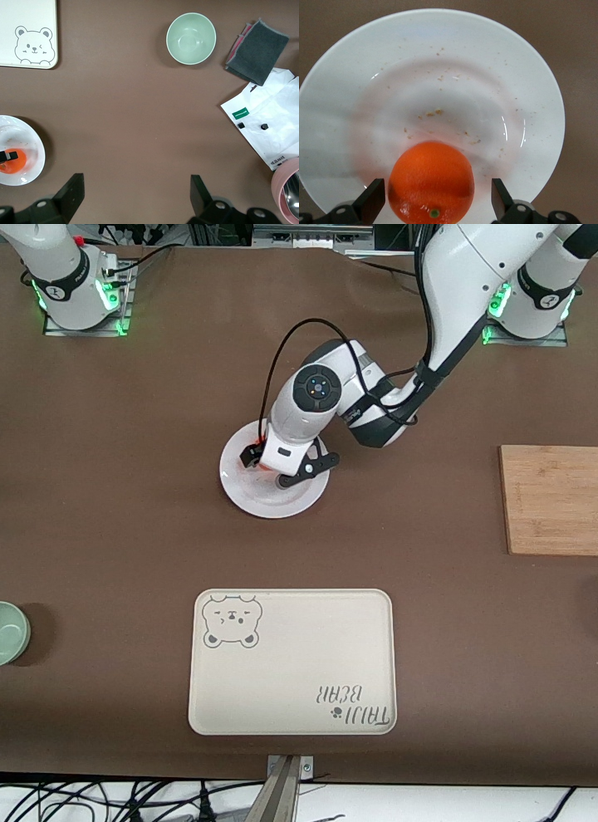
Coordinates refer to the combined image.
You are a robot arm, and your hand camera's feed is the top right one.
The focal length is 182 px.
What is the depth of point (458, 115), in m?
0.173
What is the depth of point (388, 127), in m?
0.169
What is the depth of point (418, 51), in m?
0.138
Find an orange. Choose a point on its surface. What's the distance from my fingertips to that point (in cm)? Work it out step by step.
Where the fingertips would meet: at (438, 182), depth ≈ 16.4 cm
Orange: at (431, 182), depth ≈ 13.2 cm
Ahead = object depth - fingertip depth = 13.2 - 16.4 = -3.2 cm
Right of the fingertips ≈ -0.3 cm
Down from the fingertips ≈ -1.2 cm
Distance = √(ahead² + right² + down²) = √((-3.2)² + (-0.3)² + (-1.2)²) = 3.4 cm
